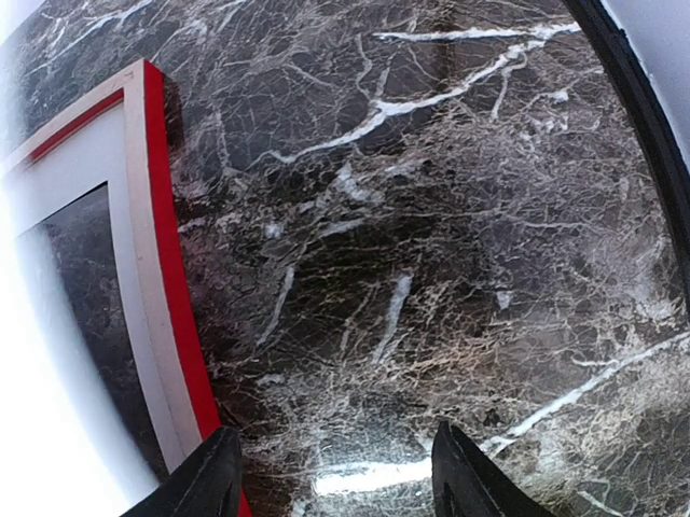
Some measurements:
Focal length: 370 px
Tell me if the surface at (x=350, y=469) is beyond 3.5 inches from the camera.
A) No B) Yes
Answer: B
Does the surface at (x=156, y=99) lie beyond 4 inches of the camera?
A) Yes B) No
Answer: A
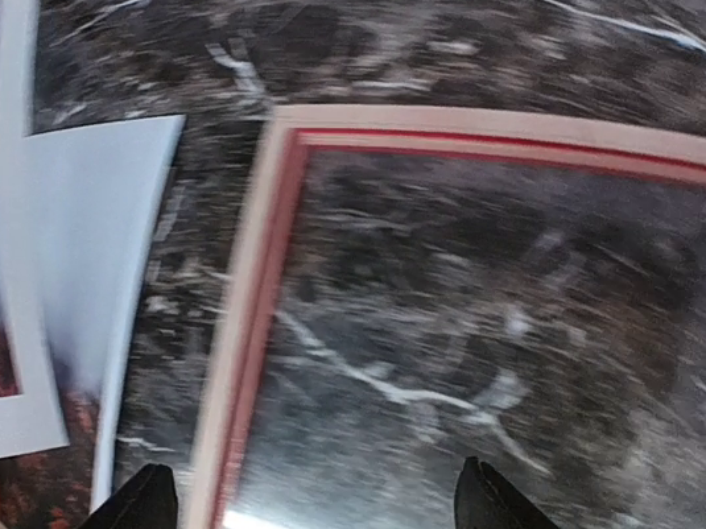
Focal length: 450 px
Tell me if the surface at (x=602, y=129) is beyond 20 inches from the camera.
A) Yes B) No
Answer: B
Does the surface at (x=644, y=114) lie beyond 5.4 inches of the camera?
A) Yes B) No
Answer: A
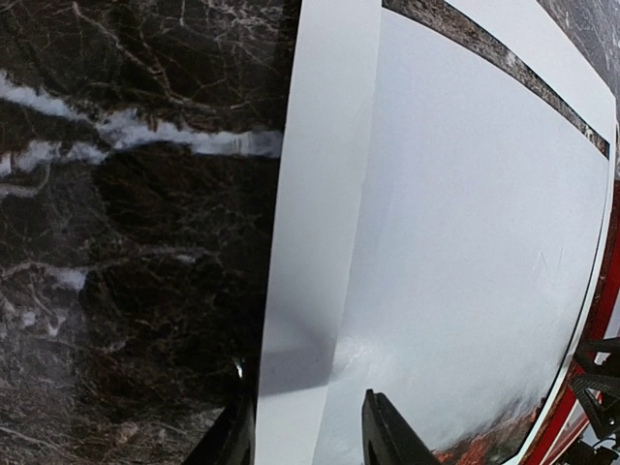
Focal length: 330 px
Tell me if the surface at (x=351, y=78) is beyond 2 inches from the camera.
A) Yes B) No
Answer: A
Does the surface at (x=227, y=205) lie beyond 7 inches of the camera?
A) Yes B) No
Answer: B
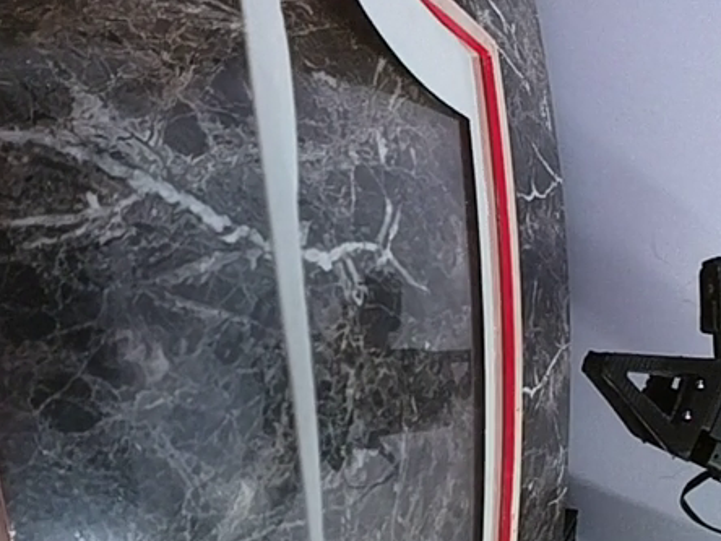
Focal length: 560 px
Tell me if the surface at (x=166, y=432) is beyond 3 inches from the camera.
A) Yes B) No
Answer: A
Does the surface at (x=669, y=330) lie beyond 10 inches of the camera?
A) Yes B) No
Answer: A
